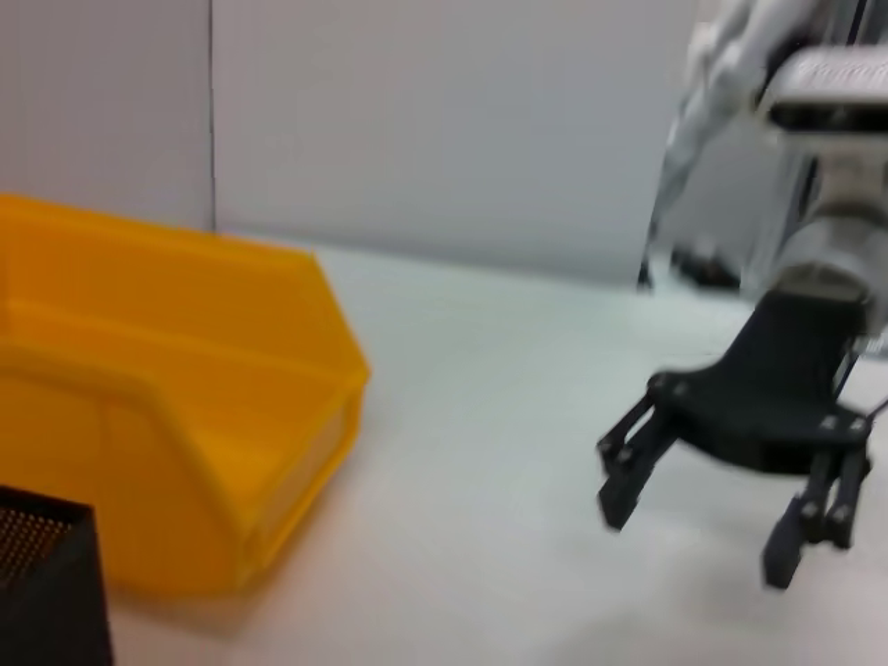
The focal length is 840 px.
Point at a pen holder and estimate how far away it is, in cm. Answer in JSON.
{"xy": [49, 584], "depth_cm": 23.0}
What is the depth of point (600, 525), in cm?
43.2
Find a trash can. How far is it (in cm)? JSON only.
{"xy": [168, 459], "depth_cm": 31.4}
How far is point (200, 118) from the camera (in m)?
0.73
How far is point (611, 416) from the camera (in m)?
0.53
